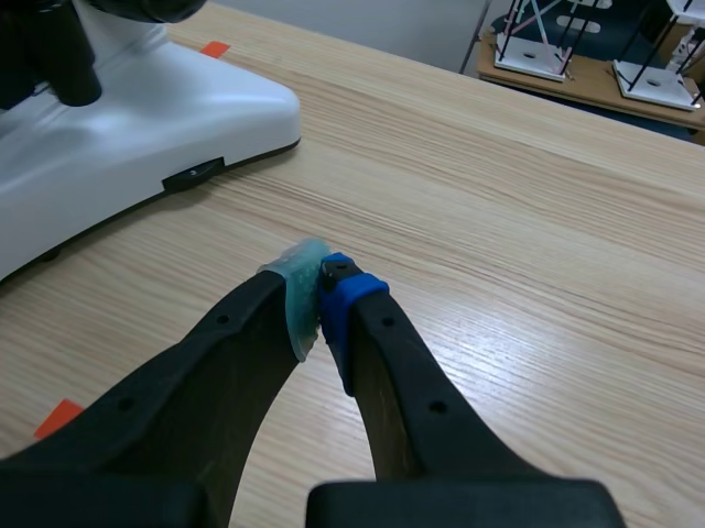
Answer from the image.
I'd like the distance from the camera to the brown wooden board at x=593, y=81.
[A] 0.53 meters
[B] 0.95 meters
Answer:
B
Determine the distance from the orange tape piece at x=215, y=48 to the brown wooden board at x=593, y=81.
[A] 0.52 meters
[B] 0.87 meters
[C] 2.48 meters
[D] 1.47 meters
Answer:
B
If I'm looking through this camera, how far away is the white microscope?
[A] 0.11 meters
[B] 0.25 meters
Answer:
B
